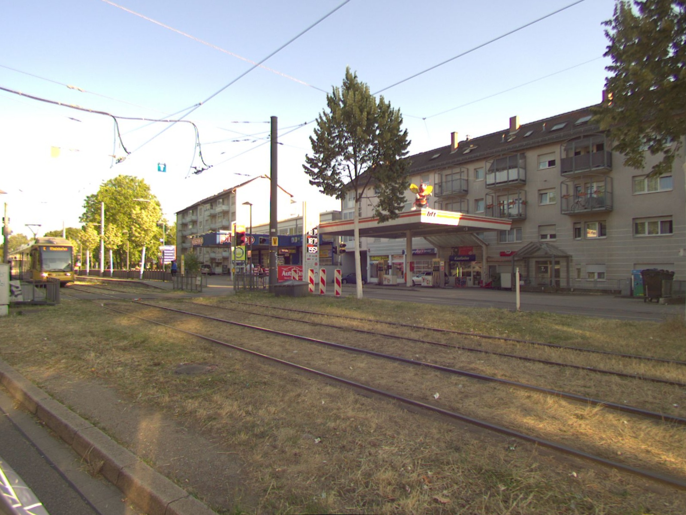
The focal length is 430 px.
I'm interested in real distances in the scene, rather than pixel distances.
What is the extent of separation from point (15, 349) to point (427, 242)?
40966 mm

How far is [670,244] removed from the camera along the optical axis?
29.0m

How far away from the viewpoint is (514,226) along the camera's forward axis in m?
37.6

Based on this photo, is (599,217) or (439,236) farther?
(439,236)

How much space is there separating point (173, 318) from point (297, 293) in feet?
20.6

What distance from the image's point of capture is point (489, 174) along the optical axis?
38.2 meters

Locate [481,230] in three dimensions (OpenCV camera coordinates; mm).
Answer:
(11633, -2235, 36197)

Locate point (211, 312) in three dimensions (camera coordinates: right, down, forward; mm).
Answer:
(-4194, 1705, 13557)

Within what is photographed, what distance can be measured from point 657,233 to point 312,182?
27.0 m

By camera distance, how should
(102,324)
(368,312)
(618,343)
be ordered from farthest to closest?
(368,312) > (102,324) > (618,343)

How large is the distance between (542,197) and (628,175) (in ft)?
21.6

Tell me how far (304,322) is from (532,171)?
31893 mm

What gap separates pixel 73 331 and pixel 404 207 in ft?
34.3

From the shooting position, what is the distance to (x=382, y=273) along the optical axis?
38489 mm

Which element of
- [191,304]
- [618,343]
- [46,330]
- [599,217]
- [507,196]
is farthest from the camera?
[507,196]

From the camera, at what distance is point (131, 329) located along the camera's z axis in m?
9.27

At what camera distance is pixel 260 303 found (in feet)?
55.1

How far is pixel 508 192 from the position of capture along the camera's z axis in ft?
124

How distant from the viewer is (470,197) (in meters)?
41.1

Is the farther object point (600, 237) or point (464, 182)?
point (464, 182)

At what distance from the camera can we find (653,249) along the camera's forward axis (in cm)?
2974

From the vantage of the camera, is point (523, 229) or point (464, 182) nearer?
point (523, 229)

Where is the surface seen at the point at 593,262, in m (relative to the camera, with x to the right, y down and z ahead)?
(18.95, 0.41, 32.70)
